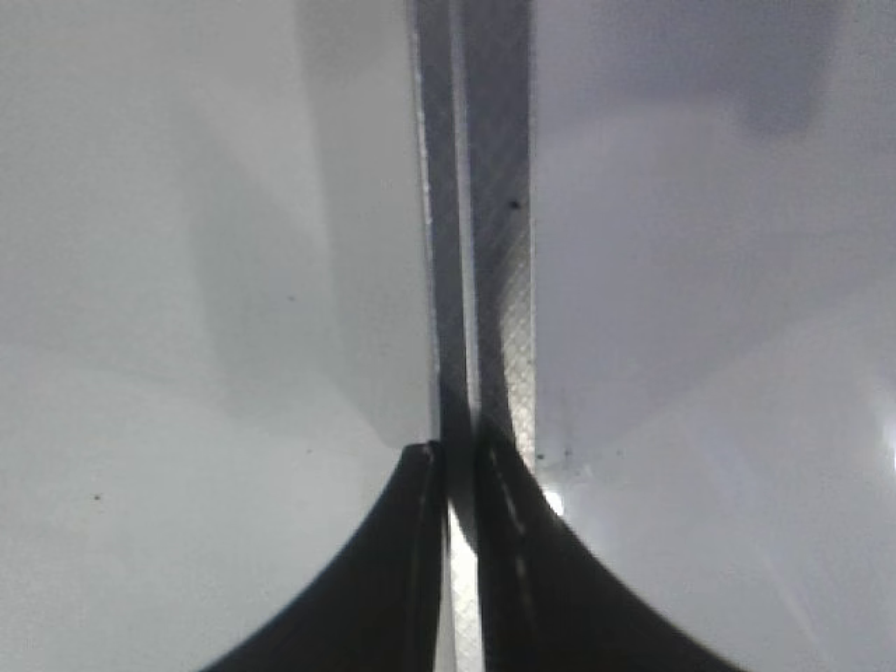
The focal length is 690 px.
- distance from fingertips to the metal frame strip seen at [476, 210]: 5 cm
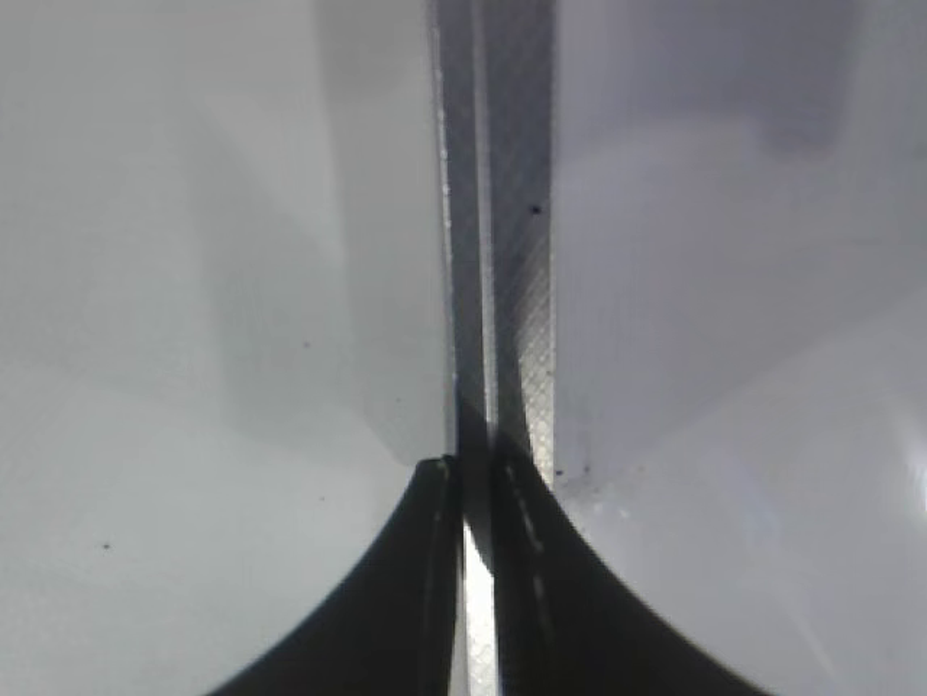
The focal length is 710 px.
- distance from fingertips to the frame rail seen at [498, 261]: 4 cm
